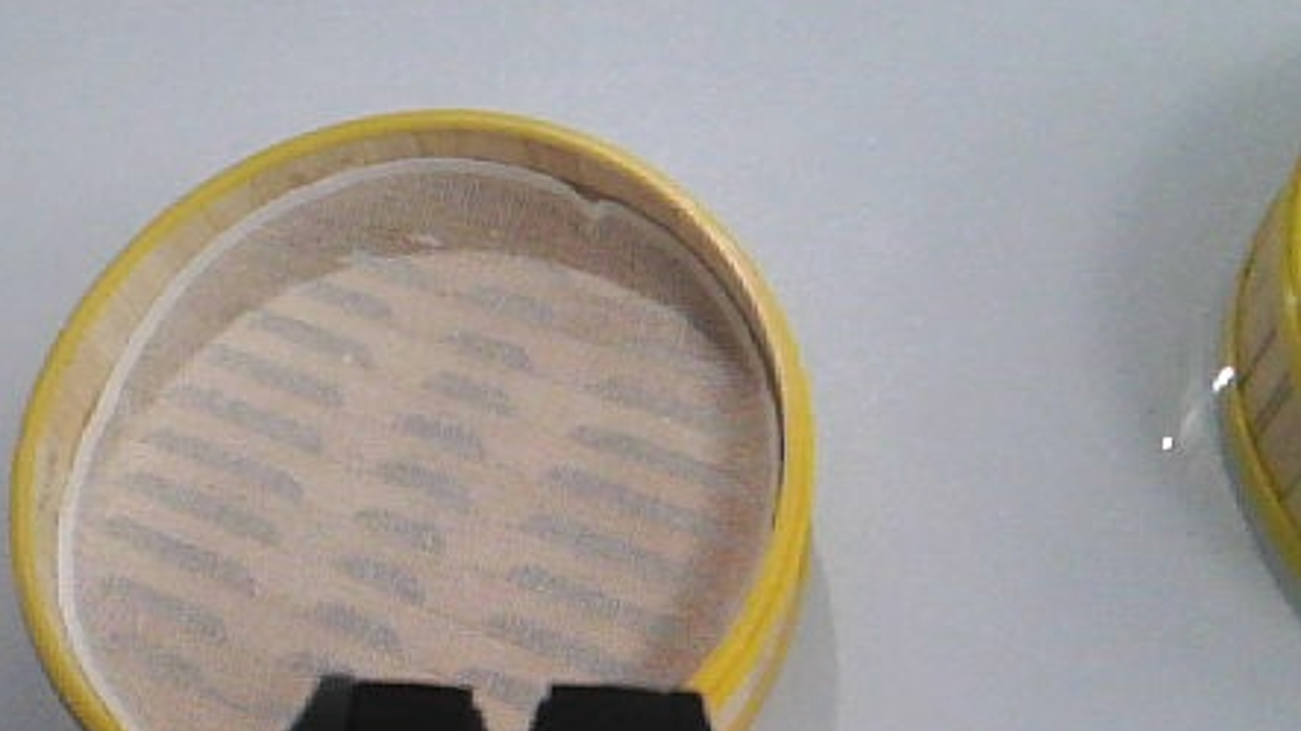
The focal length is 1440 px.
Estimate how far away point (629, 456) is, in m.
0.42
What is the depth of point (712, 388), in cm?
42.0
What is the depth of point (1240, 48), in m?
0.47
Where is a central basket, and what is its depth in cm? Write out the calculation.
Location: (430, 400)
Opposite edges: (14, 486), (810, 422)
Size in the image = sqrt((810 - 14)^2 + (486 - 422)^2) = 799 px
Actual size ≈ 22.6 cm
Depth = focal length * actual size / size in the image = 1440 * 22.6 / 799 = 40.7 cm
